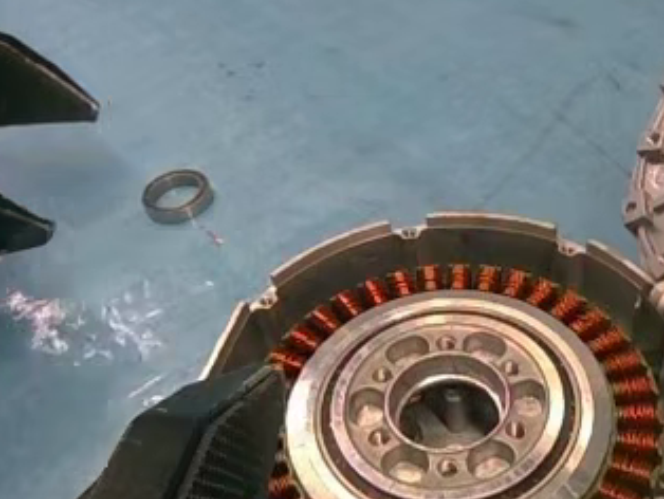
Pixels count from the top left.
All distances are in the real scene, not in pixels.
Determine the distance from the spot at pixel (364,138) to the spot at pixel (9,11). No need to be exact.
0.19 m

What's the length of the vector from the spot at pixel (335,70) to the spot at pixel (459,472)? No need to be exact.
0.19 m

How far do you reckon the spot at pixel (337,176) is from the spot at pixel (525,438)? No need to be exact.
0.13 m

